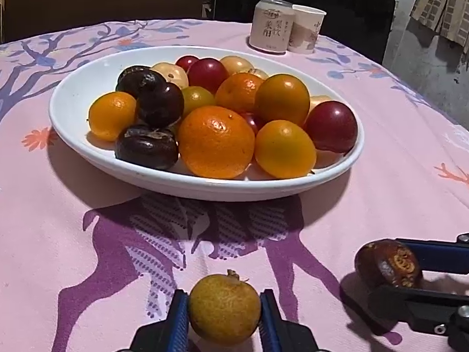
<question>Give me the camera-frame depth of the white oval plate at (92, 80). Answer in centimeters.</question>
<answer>Looks like 25.0 centimeters.</answer>
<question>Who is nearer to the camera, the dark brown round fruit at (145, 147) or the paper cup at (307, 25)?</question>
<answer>The nearer one is the dark brown round fruit.</answer>
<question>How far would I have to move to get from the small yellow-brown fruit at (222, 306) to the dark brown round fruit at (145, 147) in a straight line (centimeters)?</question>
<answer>Around 10.8 centimeters, point to point.</answer>
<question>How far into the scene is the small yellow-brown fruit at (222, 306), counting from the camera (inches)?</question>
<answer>That's 4.2 inches.</answer>
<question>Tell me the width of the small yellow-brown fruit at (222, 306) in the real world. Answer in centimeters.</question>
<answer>roughly 2.7 centimeters</answer>
